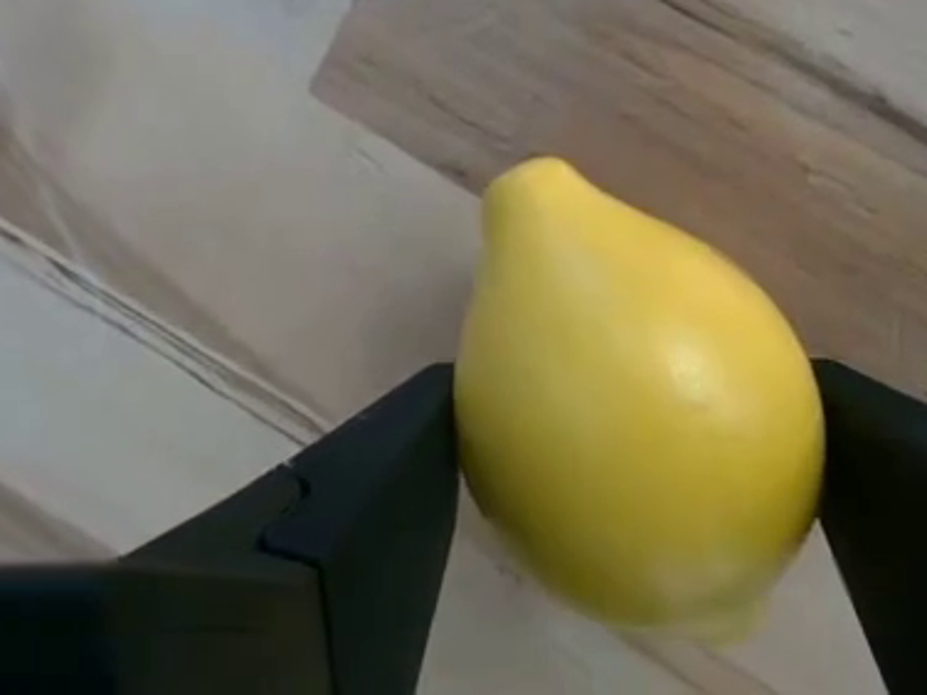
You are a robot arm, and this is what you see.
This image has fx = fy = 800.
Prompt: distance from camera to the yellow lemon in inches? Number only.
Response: 3.4

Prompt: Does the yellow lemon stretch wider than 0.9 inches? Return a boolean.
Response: true

